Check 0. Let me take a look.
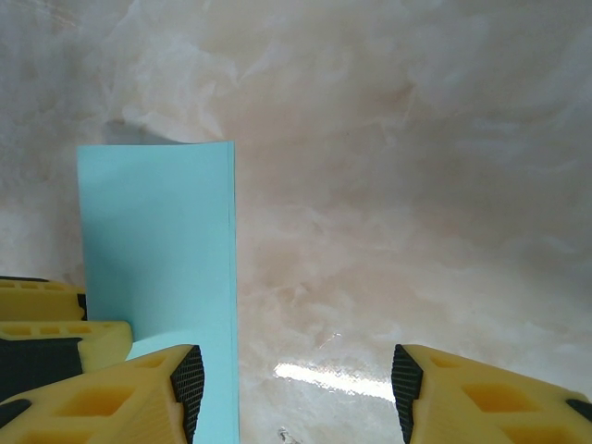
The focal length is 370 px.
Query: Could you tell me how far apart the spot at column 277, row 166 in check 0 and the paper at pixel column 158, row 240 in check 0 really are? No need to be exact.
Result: 79 mm.
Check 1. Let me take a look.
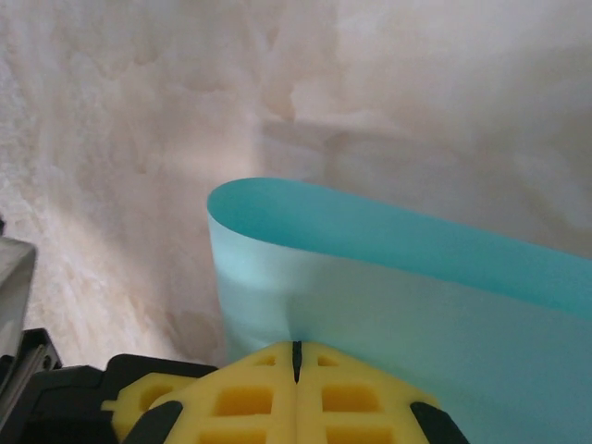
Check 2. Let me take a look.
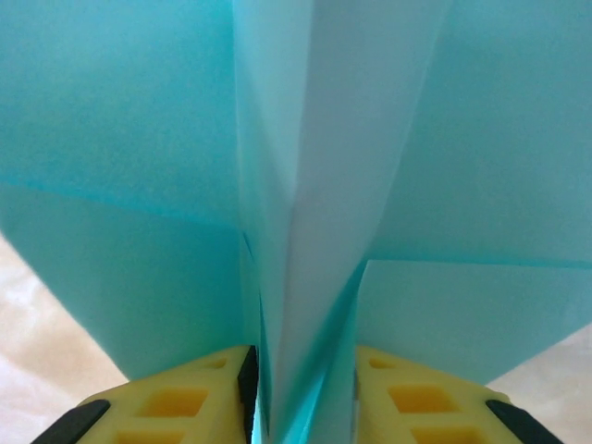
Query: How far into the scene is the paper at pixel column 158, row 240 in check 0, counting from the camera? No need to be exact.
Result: 189 mm.
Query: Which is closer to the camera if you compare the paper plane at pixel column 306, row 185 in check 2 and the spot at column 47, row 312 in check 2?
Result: The paper plane at pixel column 306, row 185 in check 2.
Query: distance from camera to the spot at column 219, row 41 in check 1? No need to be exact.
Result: 112 mm.
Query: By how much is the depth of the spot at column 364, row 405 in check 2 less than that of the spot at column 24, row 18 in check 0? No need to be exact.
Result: 172 mm.
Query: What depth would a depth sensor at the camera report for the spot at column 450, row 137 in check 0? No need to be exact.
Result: 122 mm.
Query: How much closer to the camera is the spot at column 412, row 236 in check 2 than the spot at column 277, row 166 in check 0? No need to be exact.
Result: 65 mm.
